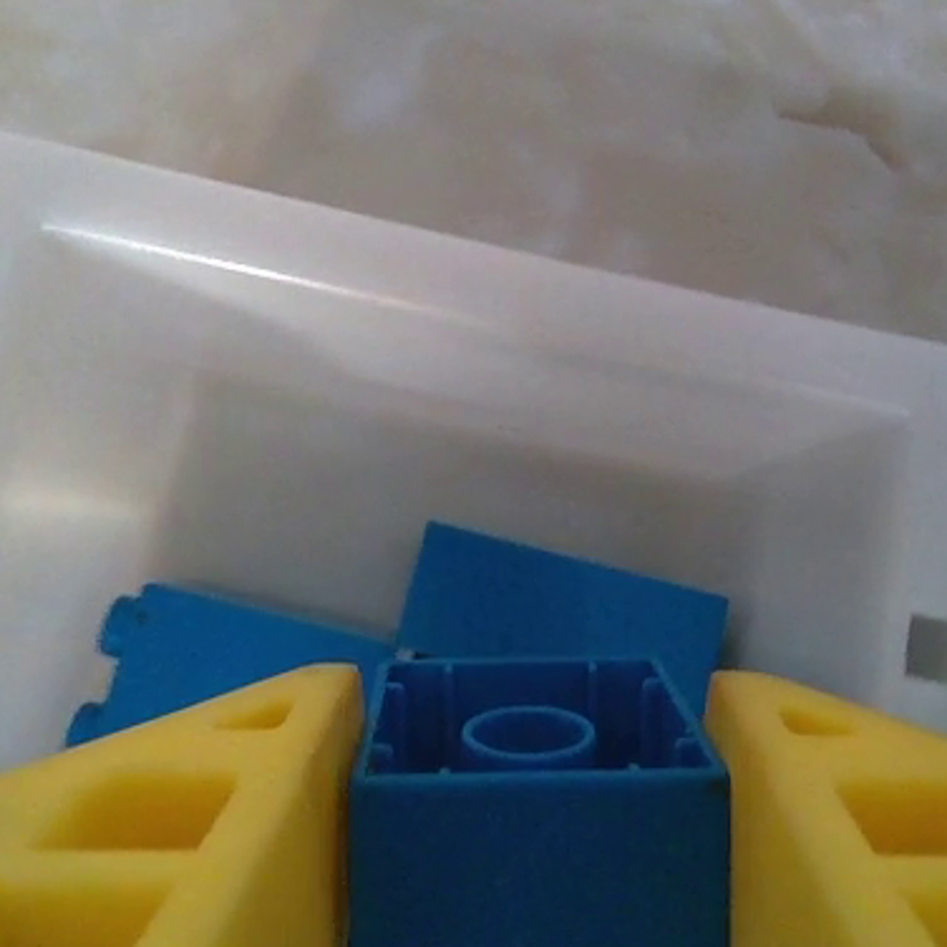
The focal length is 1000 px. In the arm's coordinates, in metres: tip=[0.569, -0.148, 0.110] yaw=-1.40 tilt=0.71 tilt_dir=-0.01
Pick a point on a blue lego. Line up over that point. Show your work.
Blue lego: at (537, 817)
Spot straight below the gripper: (535, 720)
Gap right in the picture ~ -0.002 m
Gap up in the picture ~ -0.006 m
Picture right, in the arm's axes = (cos(yaw), sin(yaw)) = (cos(-1.40), sin(-1.40)) = (0.170, -0.985)
Picture up, in the arm's axes = (-sin(yaw), cos(yaw)) = (0.985, 0.170)
Move = gap right * picture right + gap up * picture up = -0.002 * (0.170, -0.985) + (-0.006) * (0.985, 0.170) = (-0.006, 0.001) m
Goal = tip + move = (0.569, -0.148) + (-0.006, 0.001) = (0.563, -0.147) m
Length of the move = sqrt((-0.006)**2 + 0.001**2) = 0.006 m
Lined up already (within 0.02 m)? 0.006 < 0.02, so yes
